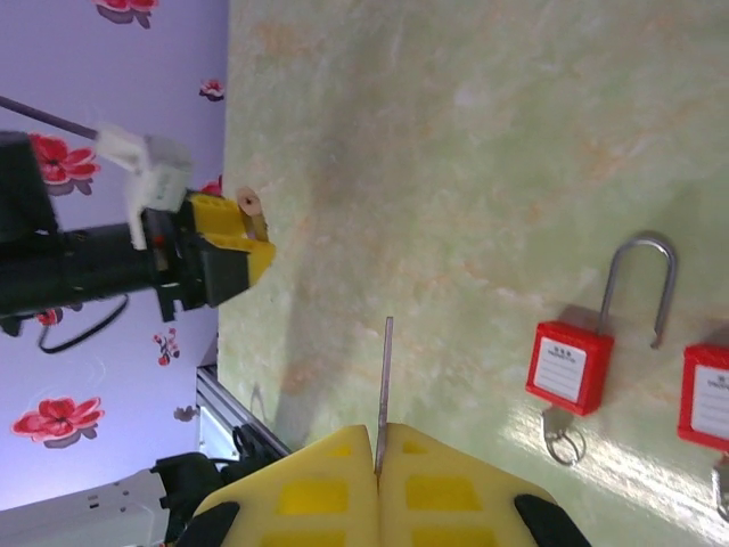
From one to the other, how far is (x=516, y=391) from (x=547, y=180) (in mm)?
142

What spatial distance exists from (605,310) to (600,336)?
0.016 meters

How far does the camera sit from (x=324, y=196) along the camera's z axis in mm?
480

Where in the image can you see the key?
(385, 382)

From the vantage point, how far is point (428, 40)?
0.356 meters

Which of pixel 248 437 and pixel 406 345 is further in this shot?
pixel 248 437

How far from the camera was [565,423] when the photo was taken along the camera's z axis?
27.5 cm

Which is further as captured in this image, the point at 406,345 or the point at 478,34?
the point at 406,345

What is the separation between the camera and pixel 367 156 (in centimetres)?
42.2

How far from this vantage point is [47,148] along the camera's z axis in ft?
2.095

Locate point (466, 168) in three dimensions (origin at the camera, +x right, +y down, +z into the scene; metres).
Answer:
(0.074, -0.079, 0.331)

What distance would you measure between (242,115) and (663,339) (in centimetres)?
59.2

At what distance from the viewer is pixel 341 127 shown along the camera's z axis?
1.483ft

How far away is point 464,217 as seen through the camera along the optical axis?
334 mm

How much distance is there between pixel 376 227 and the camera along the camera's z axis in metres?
0.414

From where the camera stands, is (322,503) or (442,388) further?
(442,388)

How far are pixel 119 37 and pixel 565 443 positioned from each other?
793mm

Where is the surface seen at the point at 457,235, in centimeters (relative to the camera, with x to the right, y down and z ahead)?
(6.8, -3.0, 33.9)
